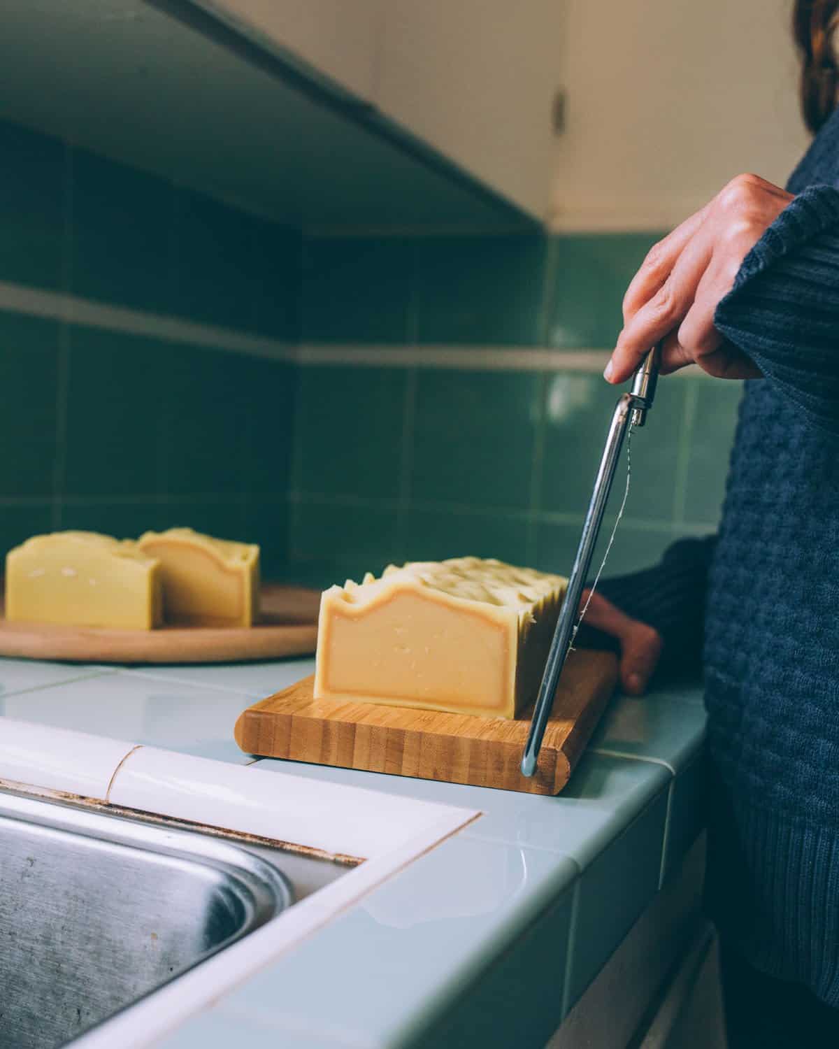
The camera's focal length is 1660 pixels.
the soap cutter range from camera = 0.742 meters
